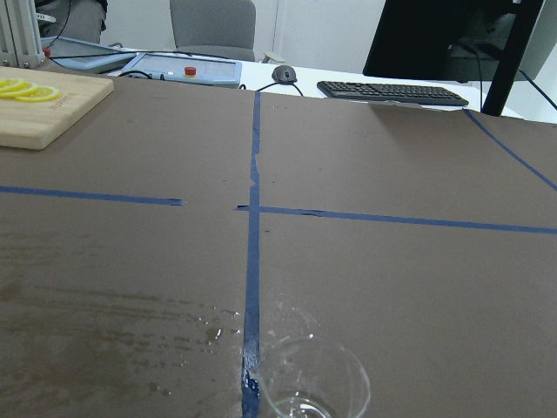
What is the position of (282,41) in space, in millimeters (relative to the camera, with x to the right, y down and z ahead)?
(18, -1034, 2504)

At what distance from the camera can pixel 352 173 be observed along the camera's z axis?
49.8 cm

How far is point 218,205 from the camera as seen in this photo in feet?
1.311

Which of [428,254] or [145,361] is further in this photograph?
[428,254]

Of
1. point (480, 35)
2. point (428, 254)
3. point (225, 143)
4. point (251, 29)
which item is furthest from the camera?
point (251, 29)

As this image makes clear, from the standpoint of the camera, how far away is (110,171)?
0.431m

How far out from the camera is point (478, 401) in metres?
0.249

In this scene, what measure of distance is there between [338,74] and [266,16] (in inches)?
50.93

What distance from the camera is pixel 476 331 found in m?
0.299

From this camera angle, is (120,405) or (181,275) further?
(181,275)

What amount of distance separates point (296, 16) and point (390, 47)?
6.164 feet

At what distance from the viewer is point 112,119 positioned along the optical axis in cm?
54.7

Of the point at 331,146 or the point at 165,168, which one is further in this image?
the point at 331,146

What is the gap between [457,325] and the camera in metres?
0.302

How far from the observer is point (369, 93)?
3.773ft

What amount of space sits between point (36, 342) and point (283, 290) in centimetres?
16.6

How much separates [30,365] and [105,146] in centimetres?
30.1

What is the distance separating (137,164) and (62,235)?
0.140 m

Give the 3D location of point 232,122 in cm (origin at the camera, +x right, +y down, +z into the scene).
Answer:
(-6.9, -12.6, 59.5)

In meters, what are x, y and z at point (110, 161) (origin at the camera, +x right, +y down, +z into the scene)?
(-0.189, -0.051, 0.449)

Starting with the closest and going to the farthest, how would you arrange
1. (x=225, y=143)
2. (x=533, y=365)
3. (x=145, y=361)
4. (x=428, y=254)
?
1. (x=145, y=361)
2. (x=533, y=365)
3. (x=428, y=254)
4. (x=225, y=143)

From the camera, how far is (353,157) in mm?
543

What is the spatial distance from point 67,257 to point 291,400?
0.661ft
